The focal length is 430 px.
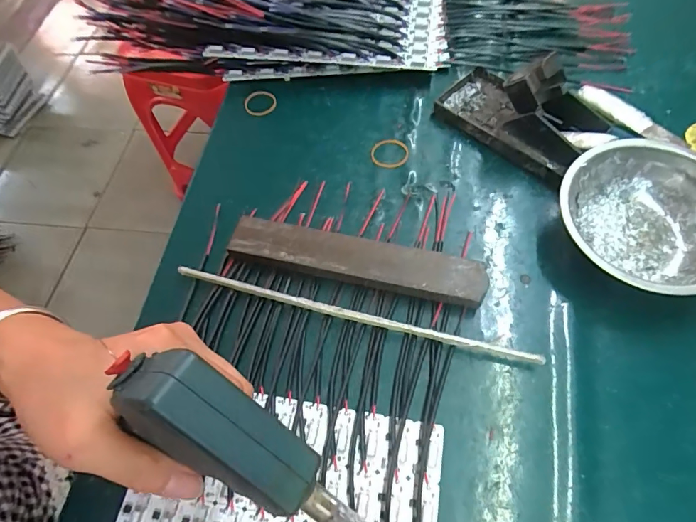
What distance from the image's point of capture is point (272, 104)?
1.454 feet

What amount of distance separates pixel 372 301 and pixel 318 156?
0.519 ft

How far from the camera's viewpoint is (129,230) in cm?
121.2

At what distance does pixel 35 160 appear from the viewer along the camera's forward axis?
54.09 inches

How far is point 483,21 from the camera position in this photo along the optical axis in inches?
18.30

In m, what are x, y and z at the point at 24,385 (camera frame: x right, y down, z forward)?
(-0.159, 0.061, 0.214)

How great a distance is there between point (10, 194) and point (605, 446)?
65.79 inches

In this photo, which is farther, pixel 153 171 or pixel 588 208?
pixel 153 171

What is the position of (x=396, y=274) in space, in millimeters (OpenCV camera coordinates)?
(37, 10, 320)

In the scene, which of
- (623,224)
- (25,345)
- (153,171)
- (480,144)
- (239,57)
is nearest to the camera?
(25,345)

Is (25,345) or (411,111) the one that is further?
(411,111)

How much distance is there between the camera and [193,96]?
908 millimetres

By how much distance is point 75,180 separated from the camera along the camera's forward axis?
4.326ft

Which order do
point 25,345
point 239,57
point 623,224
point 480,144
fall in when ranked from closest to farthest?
1. point 25,345
2. point 623,224
3. point 480,144
4. point 239,57

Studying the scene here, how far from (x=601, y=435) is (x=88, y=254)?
1.32m

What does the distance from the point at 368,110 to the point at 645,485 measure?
37.7 cm

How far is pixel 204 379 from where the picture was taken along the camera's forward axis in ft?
0.56

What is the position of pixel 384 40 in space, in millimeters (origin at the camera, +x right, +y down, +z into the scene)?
(38, -227, 438)

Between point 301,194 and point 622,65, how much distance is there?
1.150ft

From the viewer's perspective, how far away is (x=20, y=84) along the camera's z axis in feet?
4.33

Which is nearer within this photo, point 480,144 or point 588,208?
point 588,208

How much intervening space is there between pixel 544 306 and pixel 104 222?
1.26 m

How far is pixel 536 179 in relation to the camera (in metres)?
0.37
